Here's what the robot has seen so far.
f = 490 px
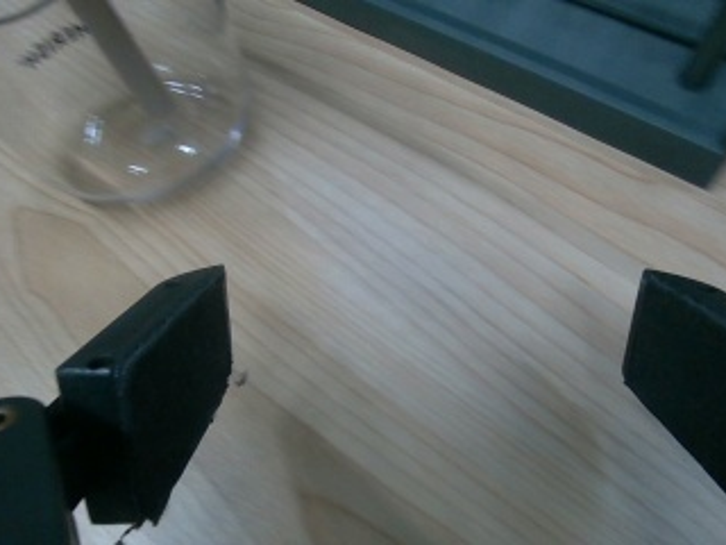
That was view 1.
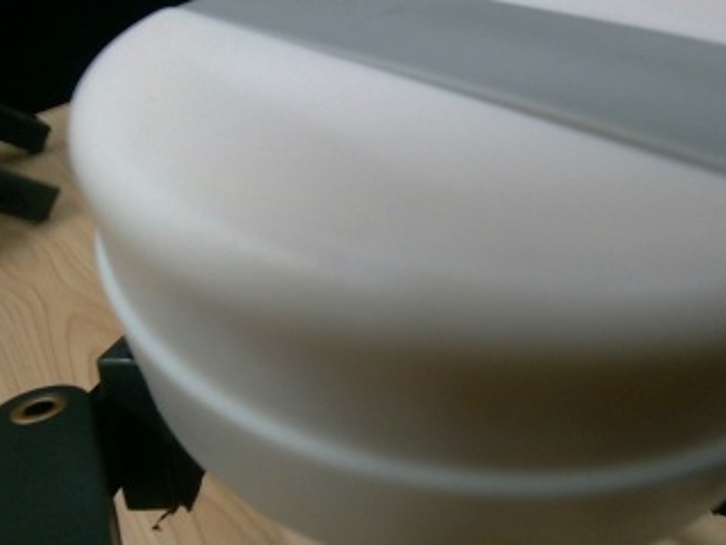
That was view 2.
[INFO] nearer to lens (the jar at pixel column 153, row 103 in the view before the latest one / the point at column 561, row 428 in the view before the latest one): The point at column 561, row 428 in the view before the latest one.
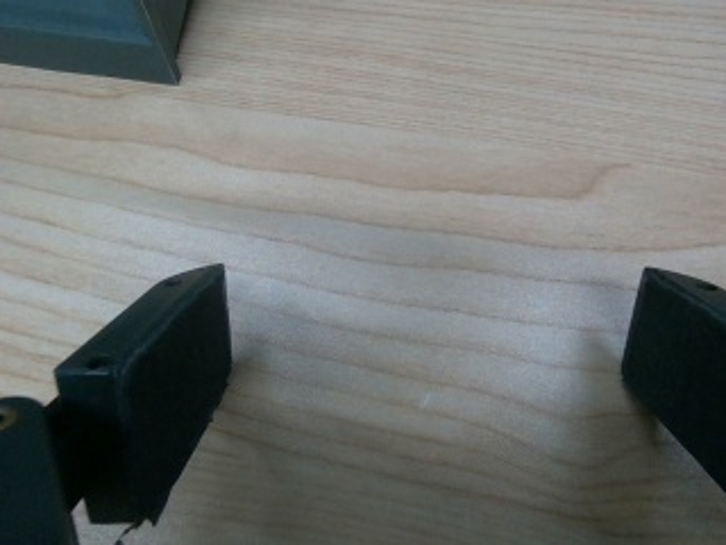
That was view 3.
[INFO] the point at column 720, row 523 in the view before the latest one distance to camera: 5.6 inches.
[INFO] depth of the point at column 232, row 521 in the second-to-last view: 6.3 inches.
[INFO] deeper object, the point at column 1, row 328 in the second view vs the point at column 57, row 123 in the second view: The point at column 57, row 123 in the second view.
